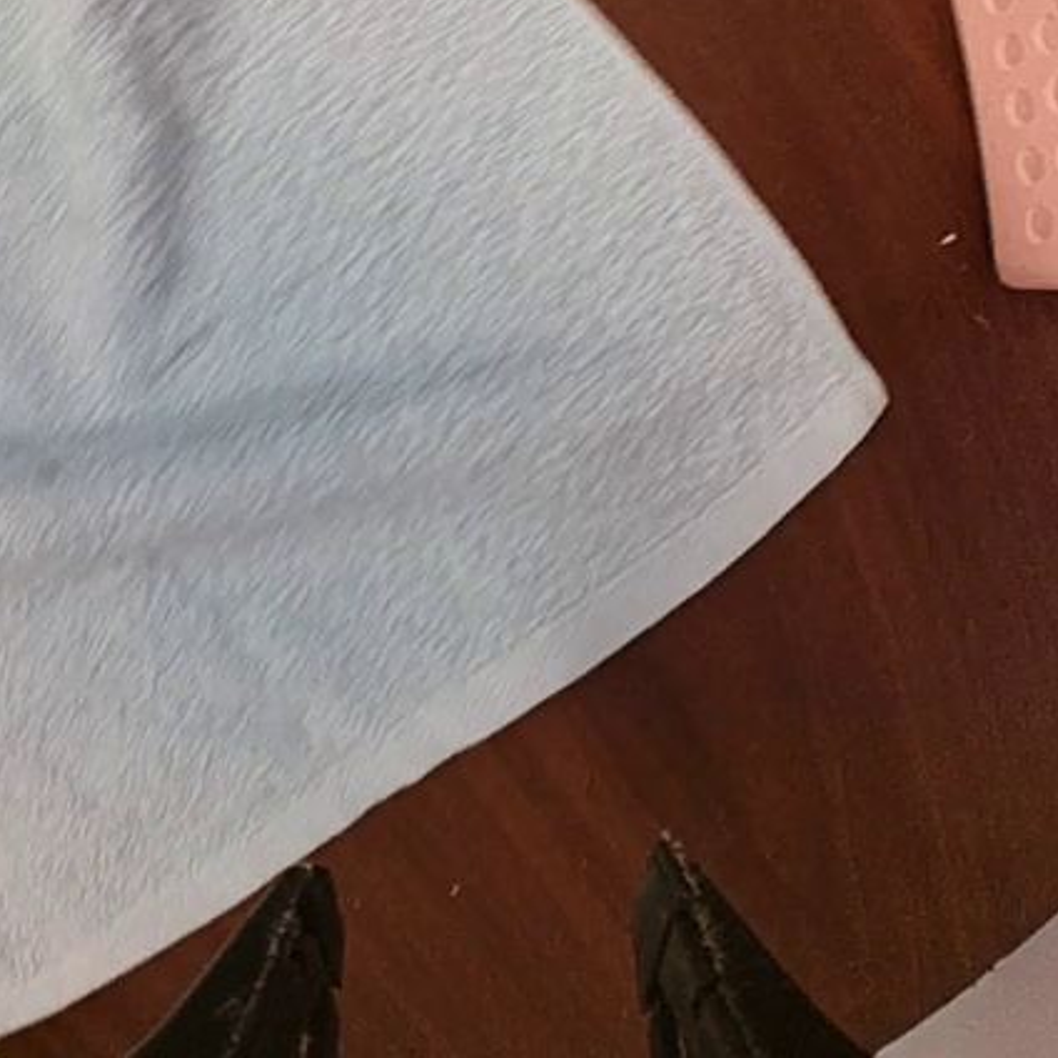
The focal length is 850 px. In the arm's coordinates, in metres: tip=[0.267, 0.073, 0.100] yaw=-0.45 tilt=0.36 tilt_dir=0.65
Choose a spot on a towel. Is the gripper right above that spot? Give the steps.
Towel: pixel (230, 345)
Where the gripper would land: (421, 663)
Error right in the picture ~ -0.037 m
Error up in the picture ~ 0.070 m
Picture right, in the arm's axes = (cos(yaw), sin(yaw)) = (cos(-0.45), sin(-0.45)) = (0.900, -0.435)
Picture up, in the arm's axes = (-sin(yaw), cos(yaw)) = (0.435, 0.900)
Move = error right * picture right + error up * picture up = -0.037 * (0.900, -0.435) + 0.070 * (0.435, 0.900) = (-0.003, 0.079) m
New position = tip + move = (0.267, 0.073) + (-0.003, 0.079) = (0.264, 0.152) m
Distance to move = sqrt((-0.003)**2 + 0.079**2) = 0.079 m
Lined up (within 0.02 m)? 0.079 >= 0.02, so no
